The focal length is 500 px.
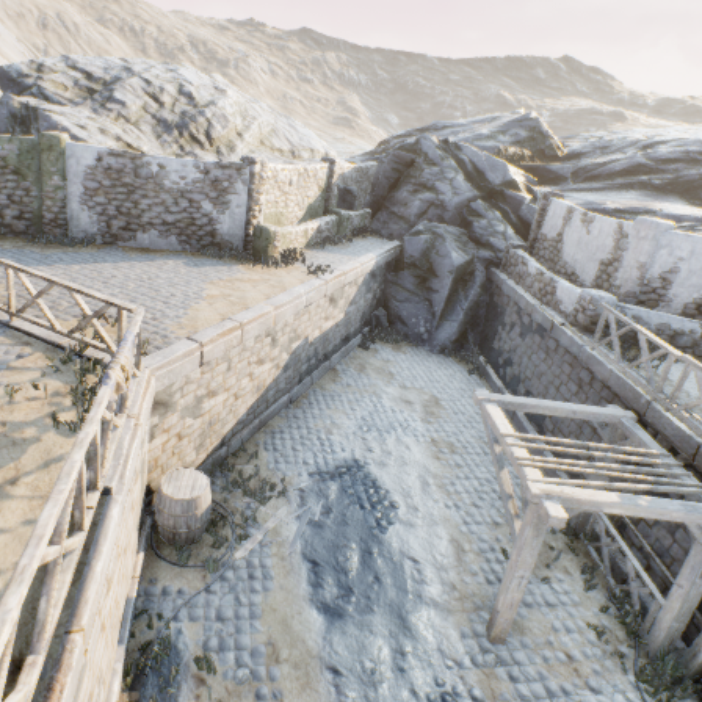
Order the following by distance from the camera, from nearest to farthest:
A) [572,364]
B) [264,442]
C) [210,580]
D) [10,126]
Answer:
[210,580], [264,442], [572,364], [10,126]

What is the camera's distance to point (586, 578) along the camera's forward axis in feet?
34.9

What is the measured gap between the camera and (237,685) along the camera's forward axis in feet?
24.9

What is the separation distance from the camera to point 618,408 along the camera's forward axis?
11.1 m

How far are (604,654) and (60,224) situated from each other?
1684 cm

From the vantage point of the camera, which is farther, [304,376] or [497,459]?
[304,376]

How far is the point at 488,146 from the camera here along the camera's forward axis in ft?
85.1

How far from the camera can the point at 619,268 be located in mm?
14417

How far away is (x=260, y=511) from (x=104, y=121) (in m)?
15.8

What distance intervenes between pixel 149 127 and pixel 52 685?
2123cm

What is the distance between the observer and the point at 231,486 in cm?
1125

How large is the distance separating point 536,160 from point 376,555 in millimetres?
25378

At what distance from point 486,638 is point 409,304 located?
43.9 ft

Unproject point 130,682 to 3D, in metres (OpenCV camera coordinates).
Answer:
(-3.14, 4.64, 7.25)

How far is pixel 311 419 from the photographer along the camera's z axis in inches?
562

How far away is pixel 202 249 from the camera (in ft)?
52.5

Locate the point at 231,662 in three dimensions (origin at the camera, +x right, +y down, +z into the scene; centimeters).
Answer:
(-185, 465, 787)

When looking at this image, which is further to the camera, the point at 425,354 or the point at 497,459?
the point at 425,354

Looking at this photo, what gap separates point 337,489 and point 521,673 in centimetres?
473

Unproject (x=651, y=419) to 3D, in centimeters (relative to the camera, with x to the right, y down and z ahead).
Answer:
(602, 131, 1093)

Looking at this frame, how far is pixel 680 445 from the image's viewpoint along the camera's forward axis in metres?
10.1

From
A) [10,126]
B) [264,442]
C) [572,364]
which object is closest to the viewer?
[264,442]

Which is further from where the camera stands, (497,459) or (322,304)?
(322,304)
